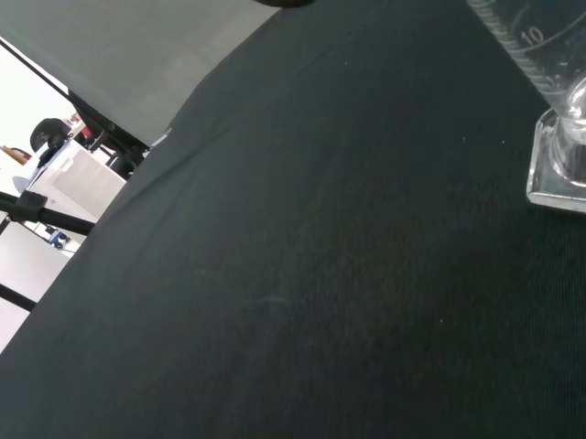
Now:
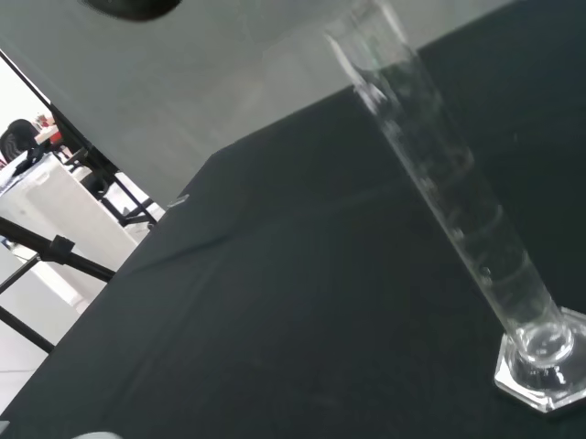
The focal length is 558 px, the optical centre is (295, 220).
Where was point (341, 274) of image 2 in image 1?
[314, 139]
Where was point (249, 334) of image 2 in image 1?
[206, 240]
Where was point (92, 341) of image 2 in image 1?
[64, 294]
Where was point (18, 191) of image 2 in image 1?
[45, 181]
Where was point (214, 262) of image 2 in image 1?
[185, 179]
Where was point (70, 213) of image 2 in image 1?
[99, 196]
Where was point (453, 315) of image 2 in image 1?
[459, 130]
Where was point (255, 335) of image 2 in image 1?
[212, 239]
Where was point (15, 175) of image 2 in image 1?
[40, 165]
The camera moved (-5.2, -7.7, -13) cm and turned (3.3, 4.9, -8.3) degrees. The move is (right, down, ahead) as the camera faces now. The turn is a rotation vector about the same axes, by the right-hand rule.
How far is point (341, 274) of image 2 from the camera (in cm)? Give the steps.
In image 1: (314, 139)
Lens distortion: small
Corrected for the turn = (314, 139) rotated by (-3.3, -4.9, 8.3) degrees = (276, 172)
Disparity in y = 172 - 274 = -102 px
Pixels from centre = 172 - 220 = -48 px
Depth = (focal length × move down - pixels from centre × move ahead) / disparity = (558 × (-7.7) - (-48) × (-13)) / (-102) = (-4296.6 - 624) / (-102) = -4920.6 / (-102) = 48.2 cm
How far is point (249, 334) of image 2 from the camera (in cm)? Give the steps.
In image 1: (206, 240)
Lens distortion: small
Corrected for the turn = (206, 240) rotated by (-3.3, -4.9, 8.3) degrees = (152, 256)
Disparity in x = 152 - 249 = -97 px
Pixels from centre = 152 - 295 = -143 px
Depth = (focal length × move right - pixels from centre × move ahead) / disparity = (558 × (-5.2) - (-143) × (-13)) / (-97) = (-2901.6 - 1859) / (-97) = -4760.6 / (-97) = 49.1 cm
